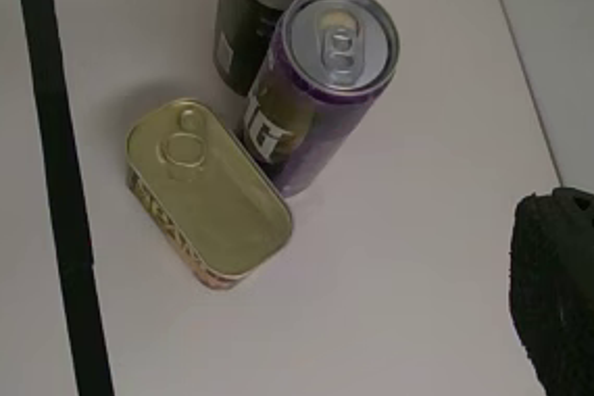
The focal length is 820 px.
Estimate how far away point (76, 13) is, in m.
0.51
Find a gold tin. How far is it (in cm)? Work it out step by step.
Pixel: (196, 182)
Edges: (146, 116), (259, 263)
Size in pixels = √((259 - 146)² + (263 - 116)²) = 185 px
Physical size ≈ 10.0 cm
Distance = focal length × physical size / size in pixels = 820 × 10.0 / 185 = 44.3 cm
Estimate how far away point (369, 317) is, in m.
0.48
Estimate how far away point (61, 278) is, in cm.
45.1
